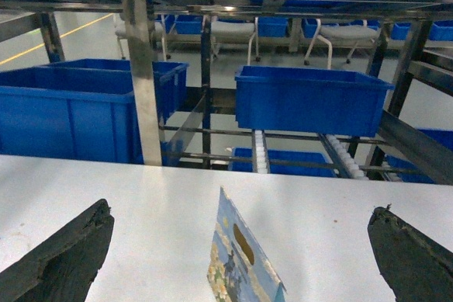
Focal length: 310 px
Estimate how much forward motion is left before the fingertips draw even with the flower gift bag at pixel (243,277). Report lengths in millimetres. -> 124
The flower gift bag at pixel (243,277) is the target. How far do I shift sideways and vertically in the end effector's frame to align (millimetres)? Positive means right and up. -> [19, -205]
